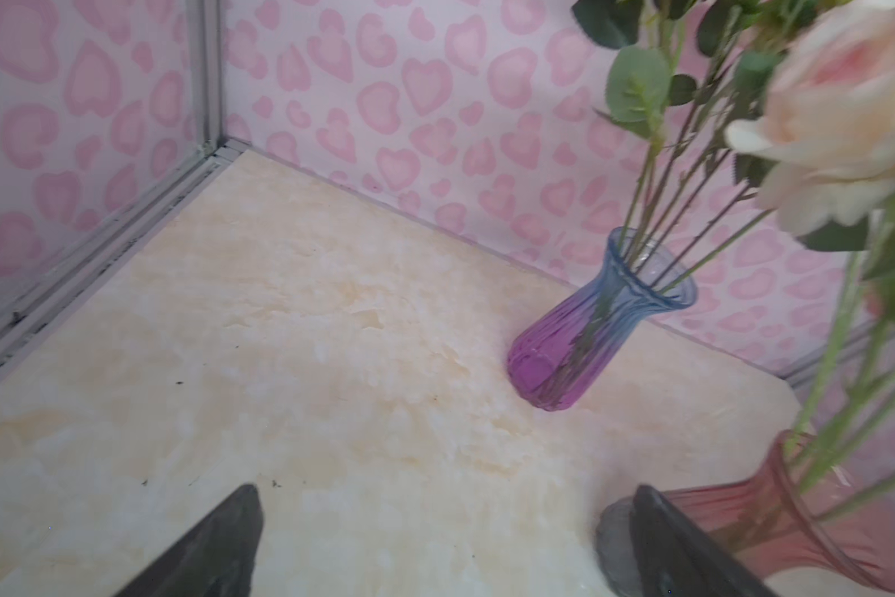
| the purple vase at [588, 339] distance (gripper tips) | 37.7 cm |
